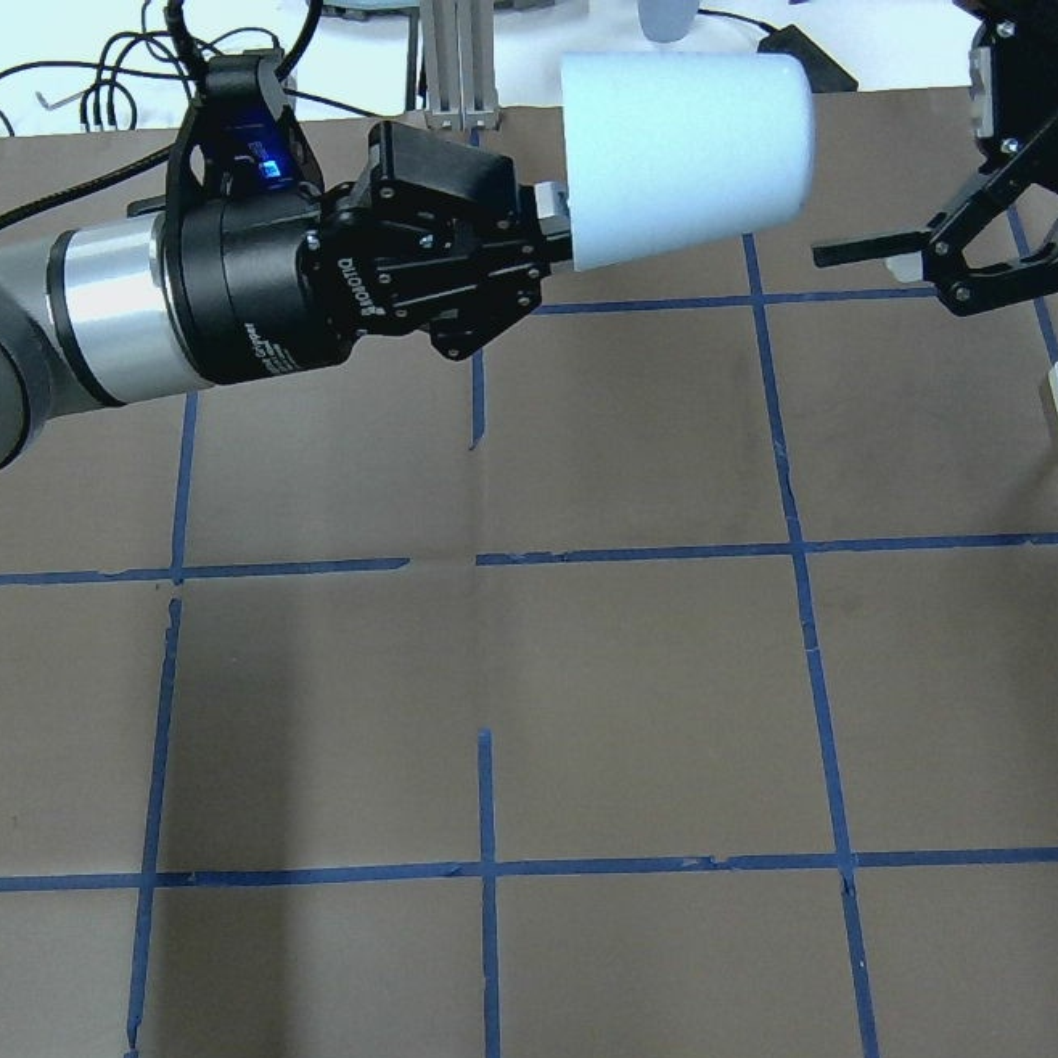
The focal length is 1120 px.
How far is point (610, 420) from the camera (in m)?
0.934
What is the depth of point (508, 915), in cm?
77.0
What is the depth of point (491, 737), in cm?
82.5
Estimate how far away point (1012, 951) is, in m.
0.745
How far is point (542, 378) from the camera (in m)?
0.950
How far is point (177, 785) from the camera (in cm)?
82.7
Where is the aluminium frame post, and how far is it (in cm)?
(459, 77), 100.7 cm
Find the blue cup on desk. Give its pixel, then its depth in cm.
(660, 20), 118.7 cm
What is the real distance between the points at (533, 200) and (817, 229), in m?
0.649
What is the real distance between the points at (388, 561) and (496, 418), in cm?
15.6
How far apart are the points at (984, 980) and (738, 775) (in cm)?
20.2
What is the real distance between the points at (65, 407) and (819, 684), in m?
0.577
